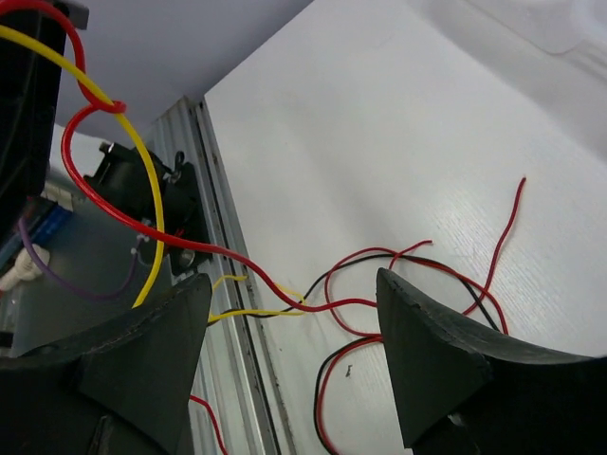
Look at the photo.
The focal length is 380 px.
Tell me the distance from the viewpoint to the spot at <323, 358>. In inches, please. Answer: In this image, the depth of the spot at <323, 358> is roughly 14.6 inches.
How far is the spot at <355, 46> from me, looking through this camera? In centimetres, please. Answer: Along the camera's viewing axis, the spot at <355, 46> is 52.6 centimetres out.
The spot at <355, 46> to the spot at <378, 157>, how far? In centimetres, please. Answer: A straight line from the spot at <355, 46> to the spot at <378, 157> would be 20.1 centimetres long.
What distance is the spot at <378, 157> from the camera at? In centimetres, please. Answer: The camera sees the spot at <378, 157> at a depth of 43.0 centimetres.
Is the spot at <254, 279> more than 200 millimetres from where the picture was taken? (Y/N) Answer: Y
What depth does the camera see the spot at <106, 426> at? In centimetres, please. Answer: From the viewpoint of this photo, the spot at <106, 426> is 7.2 centimetres away.
